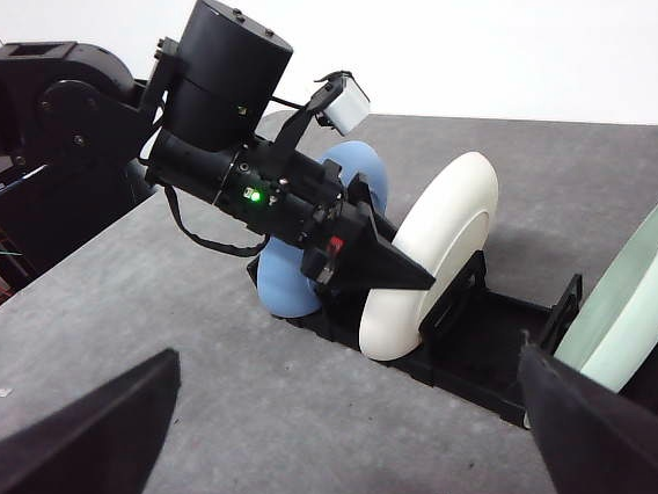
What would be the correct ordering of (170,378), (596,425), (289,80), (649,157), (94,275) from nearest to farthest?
(596,425)
(170,378)
(649,157)
(94,275)
(289,80)

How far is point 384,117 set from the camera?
951mm

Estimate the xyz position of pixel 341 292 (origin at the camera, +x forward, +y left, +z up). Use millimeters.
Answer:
(557, -13, -49)

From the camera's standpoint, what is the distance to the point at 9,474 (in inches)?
2.92

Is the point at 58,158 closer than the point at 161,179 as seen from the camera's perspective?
Yes

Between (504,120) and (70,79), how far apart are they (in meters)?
0.663

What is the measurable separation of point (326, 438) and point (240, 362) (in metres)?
0.152

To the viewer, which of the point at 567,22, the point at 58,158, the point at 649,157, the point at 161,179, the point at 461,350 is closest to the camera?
the point at 58,158

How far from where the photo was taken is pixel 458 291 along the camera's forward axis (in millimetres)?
479

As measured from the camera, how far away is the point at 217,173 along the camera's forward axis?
0.349 meters

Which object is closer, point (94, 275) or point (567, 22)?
point (567, 22)

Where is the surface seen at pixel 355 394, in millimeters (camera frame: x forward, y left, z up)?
(496, -25, -139)

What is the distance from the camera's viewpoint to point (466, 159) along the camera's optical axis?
41.4 cm

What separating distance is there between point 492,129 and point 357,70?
27.9 cm

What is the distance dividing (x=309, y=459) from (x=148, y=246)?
50.9 centimetres

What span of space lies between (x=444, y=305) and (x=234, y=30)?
0.285 metres

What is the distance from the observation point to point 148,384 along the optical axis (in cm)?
10.7

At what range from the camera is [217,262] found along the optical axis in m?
0.752

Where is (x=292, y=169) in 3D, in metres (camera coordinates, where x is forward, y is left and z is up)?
(0.358, 0.025, 0.053)

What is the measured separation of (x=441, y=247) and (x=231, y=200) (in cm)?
15.7

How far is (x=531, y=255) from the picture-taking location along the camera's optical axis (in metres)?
0.565

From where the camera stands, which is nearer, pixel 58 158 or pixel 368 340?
pixel 58 158

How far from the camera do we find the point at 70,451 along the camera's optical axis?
8.3cm
